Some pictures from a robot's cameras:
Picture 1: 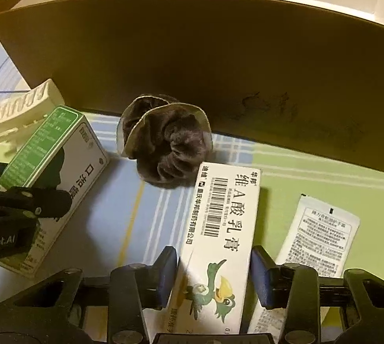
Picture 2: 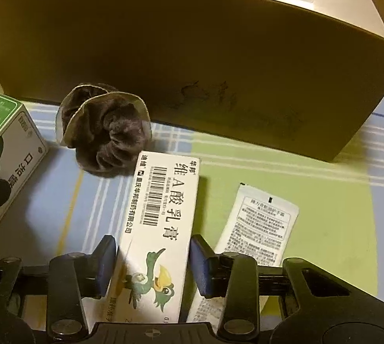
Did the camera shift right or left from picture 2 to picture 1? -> left
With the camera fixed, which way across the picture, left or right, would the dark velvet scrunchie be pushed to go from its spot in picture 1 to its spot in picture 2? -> left
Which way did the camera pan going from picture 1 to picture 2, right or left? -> right
